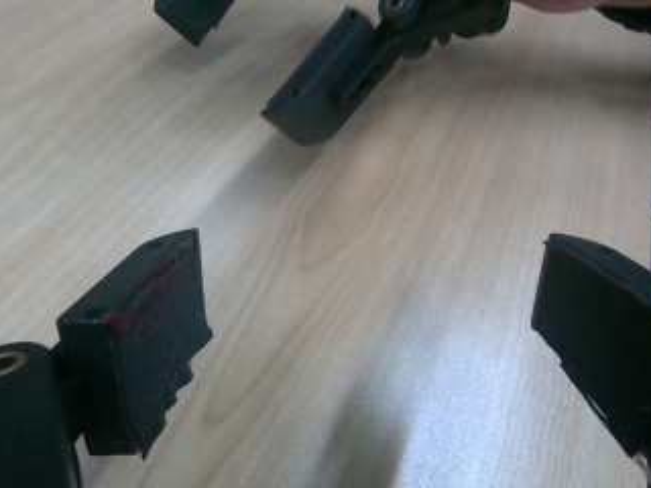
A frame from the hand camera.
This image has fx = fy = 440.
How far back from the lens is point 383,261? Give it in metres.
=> 0.165 m
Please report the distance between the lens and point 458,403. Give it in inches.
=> 5.5 in
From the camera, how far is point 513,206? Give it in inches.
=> 7.6 in
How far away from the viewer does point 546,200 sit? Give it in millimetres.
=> 200 mm
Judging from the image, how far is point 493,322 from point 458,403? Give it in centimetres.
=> 3.5 cm
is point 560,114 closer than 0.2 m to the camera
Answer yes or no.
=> No
